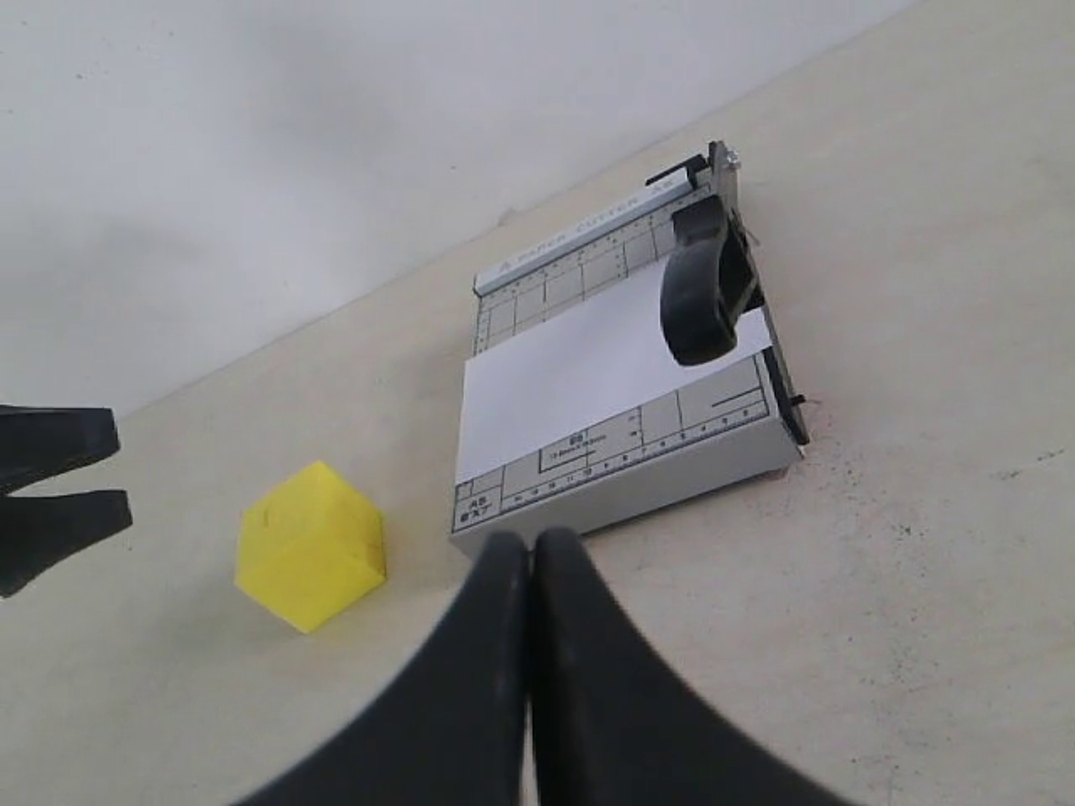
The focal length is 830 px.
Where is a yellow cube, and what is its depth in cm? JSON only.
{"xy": [311, 544], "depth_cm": 46.2}
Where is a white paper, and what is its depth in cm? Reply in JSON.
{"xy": [598, 360], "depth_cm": 45.2}
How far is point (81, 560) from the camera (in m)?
0.745
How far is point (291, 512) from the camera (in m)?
0.480
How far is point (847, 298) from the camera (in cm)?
43.5
